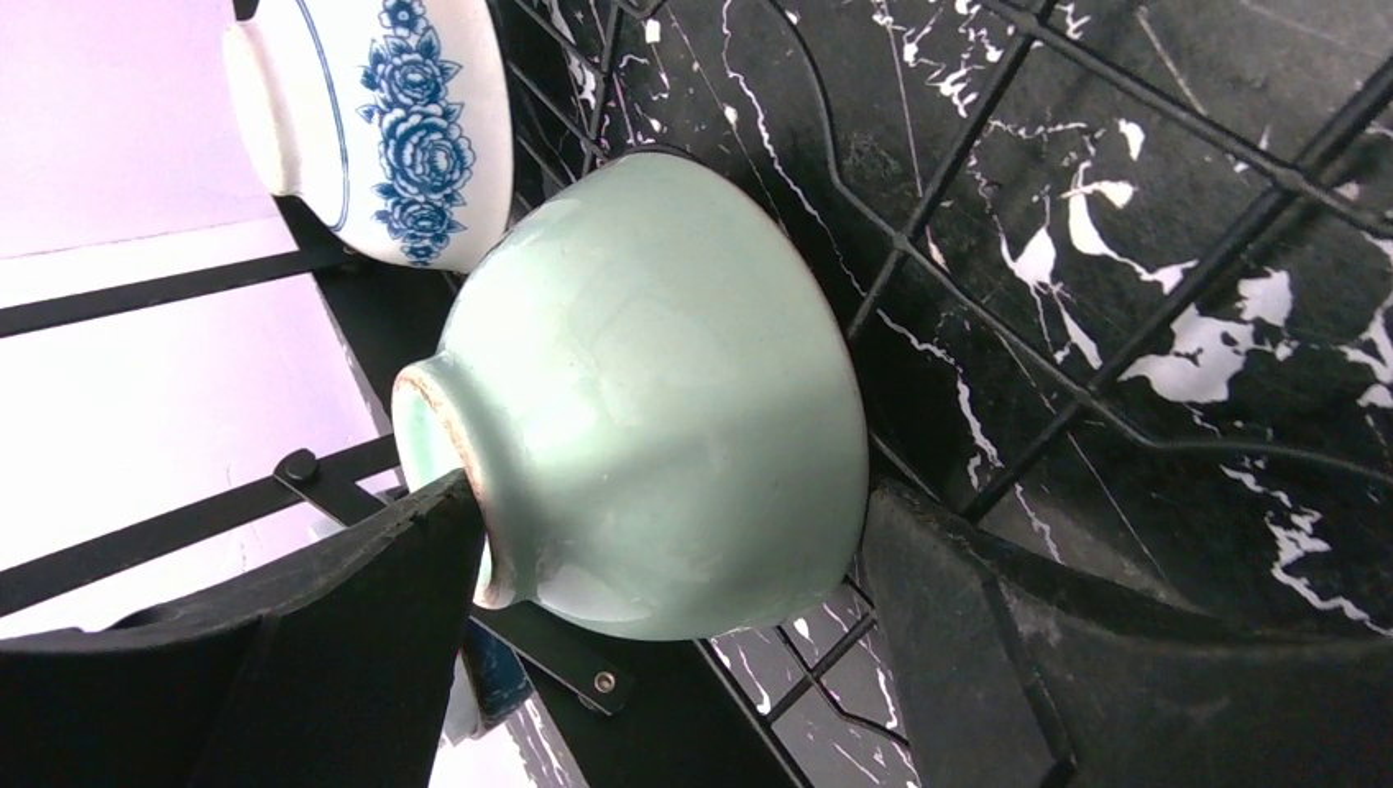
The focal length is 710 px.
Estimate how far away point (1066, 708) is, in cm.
7.0
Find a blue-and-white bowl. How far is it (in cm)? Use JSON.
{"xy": [403, 123], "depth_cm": 19.6}
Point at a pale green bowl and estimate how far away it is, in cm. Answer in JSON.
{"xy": [657, 394], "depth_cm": 11.9}
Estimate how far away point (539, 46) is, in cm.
22.8
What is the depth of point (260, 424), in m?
0.571
